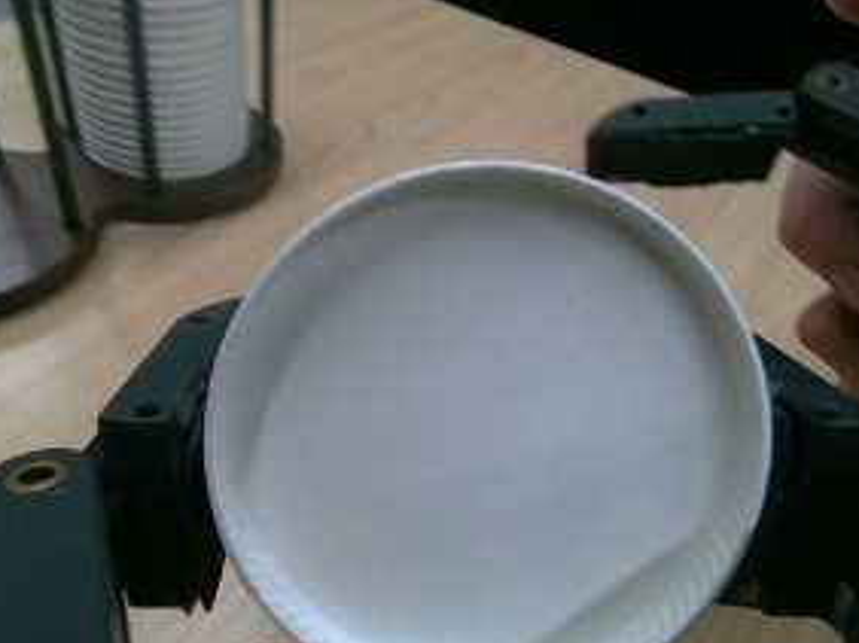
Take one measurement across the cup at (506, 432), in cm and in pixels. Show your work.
Physical span ≈ 6.5 cm
Edge pixels: (208, 432), (772, 432)
Apparent span = 772 − 208 = 564 px
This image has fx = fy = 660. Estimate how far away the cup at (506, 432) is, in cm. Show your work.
Distance = focal length × physical span ÷ apparent span = 660 × 6.5 ÷ 564 = 7.6 cm
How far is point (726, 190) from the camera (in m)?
0.368
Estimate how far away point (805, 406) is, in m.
0.077
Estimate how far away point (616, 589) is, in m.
0.076
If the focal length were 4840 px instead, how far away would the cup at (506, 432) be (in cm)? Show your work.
Distance = focal length × physical span ÷ apparent span = 4840 × 6.5 ÷ 564 = 55.8 cm
